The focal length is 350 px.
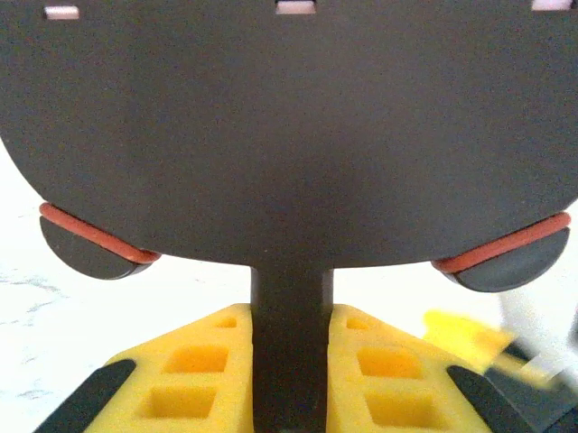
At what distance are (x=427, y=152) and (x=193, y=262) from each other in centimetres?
28.2

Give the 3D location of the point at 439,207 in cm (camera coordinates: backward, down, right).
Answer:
(-7.0, -0.2, 3.0)

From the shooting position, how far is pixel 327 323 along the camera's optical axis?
0.264 ft

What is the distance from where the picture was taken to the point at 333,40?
0.188 feet

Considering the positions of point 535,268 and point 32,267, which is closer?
point 535,268

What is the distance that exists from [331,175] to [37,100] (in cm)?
5.8

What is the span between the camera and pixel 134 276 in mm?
287

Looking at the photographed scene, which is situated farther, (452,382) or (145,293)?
(145,293)

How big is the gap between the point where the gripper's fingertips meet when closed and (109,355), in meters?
0.226

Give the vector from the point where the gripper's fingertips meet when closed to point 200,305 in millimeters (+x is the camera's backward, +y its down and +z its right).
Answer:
(-215, 50, -77)

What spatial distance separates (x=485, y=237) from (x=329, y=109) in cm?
4.3

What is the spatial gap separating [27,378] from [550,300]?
2.243 feet

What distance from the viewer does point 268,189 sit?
0.069 meters

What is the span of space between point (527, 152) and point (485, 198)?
1.1 cm

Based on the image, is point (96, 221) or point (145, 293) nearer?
point (96, 221)

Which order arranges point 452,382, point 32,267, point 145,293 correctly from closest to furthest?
point 452,382
point 32,267
point 145,293

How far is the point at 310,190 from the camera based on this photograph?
0.224 ft

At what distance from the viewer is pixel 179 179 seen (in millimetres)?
70

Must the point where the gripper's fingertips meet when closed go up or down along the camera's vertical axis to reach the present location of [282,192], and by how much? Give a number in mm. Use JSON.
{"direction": "up", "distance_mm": 34}

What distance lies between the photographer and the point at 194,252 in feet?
0.252

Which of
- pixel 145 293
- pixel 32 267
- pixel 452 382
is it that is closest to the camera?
pixel 452 382

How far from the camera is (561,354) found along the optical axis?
0.547 metres

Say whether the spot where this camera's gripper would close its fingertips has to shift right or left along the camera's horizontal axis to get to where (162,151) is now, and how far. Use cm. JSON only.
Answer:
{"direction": "left", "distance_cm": 2.5}

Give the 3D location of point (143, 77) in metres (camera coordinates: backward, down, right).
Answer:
(-0.062, -0.024, -0.026)

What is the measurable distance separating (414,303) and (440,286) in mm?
69

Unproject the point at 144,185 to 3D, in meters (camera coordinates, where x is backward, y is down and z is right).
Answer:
(-0.071, -0.006, -0.029)

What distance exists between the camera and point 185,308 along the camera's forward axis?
302mm
